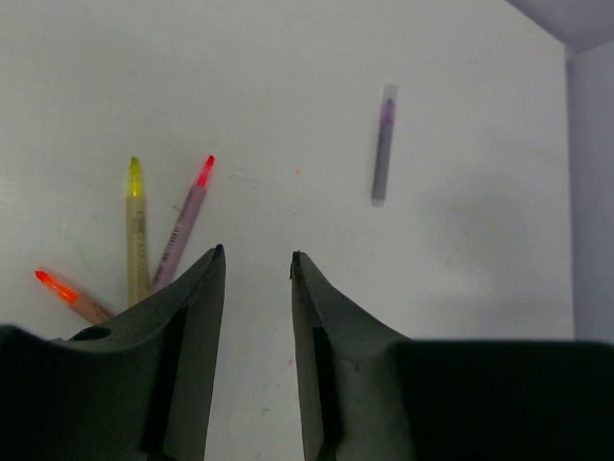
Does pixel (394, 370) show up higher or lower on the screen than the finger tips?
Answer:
lower
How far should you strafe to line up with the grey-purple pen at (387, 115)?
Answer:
113 mm to the right
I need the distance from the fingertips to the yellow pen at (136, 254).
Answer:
137 mm
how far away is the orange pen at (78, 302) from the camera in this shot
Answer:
240 mm
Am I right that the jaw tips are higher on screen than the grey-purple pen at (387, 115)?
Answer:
no
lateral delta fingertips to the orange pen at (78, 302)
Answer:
109 mm to the left
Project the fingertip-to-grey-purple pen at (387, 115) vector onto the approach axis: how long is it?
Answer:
248 mm
